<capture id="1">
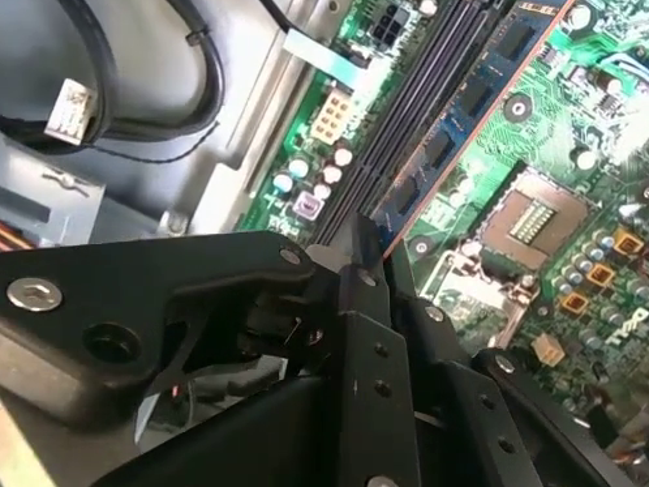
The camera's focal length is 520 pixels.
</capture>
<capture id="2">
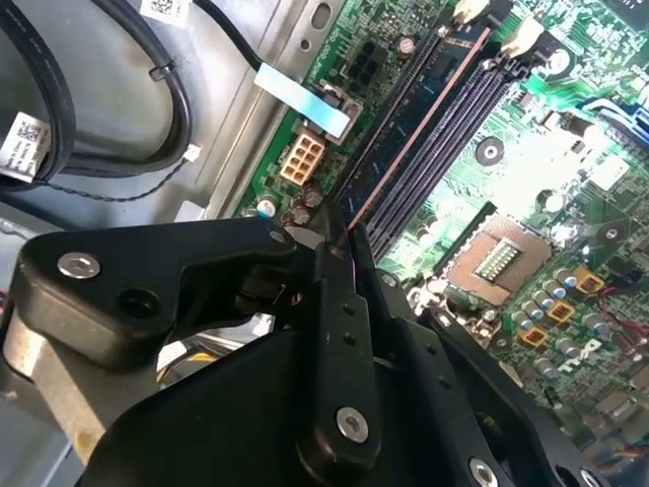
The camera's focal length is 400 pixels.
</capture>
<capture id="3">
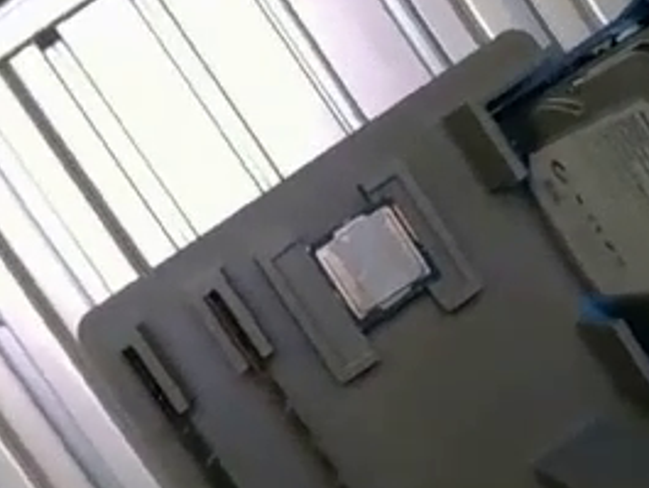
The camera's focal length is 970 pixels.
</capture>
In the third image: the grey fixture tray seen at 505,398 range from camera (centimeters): 37
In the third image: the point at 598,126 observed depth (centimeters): 29
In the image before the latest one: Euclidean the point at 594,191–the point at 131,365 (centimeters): 19
